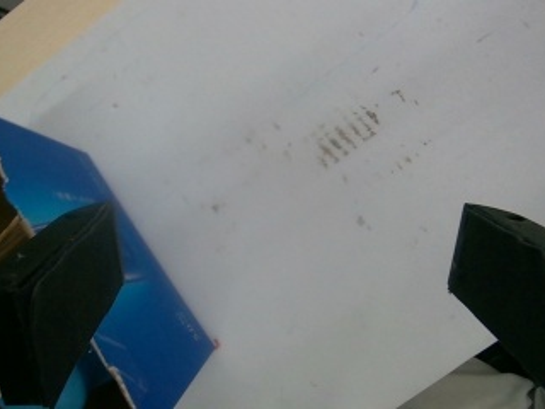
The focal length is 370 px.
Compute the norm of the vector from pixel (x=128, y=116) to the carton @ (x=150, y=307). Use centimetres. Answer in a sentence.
The Euclidean distance from pixel (x=128, y=116) to the carton @ (x=150, y=307) measures 20.4 cm.
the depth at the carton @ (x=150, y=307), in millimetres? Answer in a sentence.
The estimated depth of the carton @ (x=150, y=307) from the camera is 294 mm.
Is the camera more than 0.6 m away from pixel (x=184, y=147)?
Nope.
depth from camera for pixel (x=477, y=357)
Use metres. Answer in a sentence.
Measured from the camera, pixel (x=477, y=357) is 0.364 m away.
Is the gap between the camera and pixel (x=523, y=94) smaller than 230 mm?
Nope.
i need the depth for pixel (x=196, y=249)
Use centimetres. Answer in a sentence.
Pixel (x=196, y=249) is at a depth of 37.0 cm.
